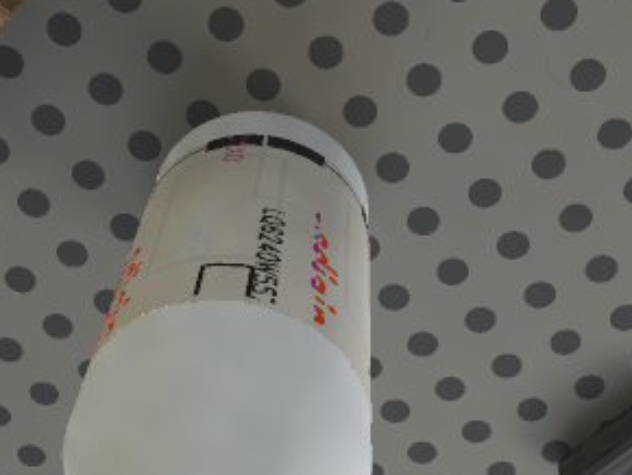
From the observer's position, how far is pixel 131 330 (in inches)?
8.35

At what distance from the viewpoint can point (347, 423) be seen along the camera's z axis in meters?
0.205

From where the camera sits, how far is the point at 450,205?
11.99 inches

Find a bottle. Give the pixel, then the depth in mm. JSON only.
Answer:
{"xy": [238, 380], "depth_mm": 196}

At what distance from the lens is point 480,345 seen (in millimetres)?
328
